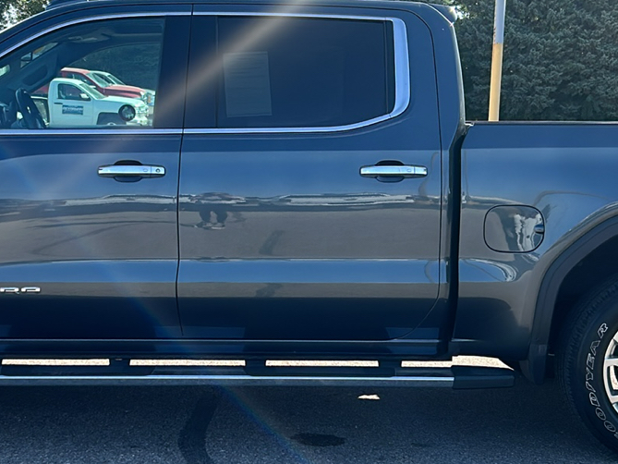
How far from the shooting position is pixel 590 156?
462cm

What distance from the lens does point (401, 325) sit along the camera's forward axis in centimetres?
475

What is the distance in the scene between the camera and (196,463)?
15.1 feet

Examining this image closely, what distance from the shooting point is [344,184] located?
4575mm

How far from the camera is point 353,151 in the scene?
15.1 feet

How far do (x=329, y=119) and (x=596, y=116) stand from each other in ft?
107

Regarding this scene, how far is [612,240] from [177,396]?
7.66 ft

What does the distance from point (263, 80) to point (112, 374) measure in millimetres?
1454

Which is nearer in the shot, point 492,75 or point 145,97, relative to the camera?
point 145,97

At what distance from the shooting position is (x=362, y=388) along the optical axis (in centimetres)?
512

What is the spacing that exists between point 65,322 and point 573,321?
222cm

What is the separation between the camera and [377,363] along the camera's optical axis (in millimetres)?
5007

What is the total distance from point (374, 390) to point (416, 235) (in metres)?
1.42

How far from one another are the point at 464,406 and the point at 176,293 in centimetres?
188

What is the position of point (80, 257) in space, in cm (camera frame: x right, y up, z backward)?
(-98, -11, -455)

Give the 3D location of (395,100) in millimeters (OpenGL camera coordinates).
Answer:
(378, 578, -4751)

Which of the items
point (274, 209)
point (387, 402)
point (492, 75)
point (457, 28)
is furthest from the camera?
point (457, 28)

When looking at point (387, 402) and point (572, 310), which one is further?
point (387, 402)

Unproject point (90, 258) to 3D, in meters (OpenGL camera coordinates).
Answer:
(-0.94, -0.11, -4.56)

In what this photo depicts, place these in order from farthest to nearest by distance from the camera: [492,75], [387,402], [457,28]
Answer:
[457,28] > [492,75] > [387,402]

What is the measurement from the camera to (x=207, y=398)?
564 centimetres

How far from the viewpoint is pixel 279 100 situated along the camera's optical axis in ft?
15.6

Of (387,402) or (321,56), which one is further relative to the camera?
(387,402)
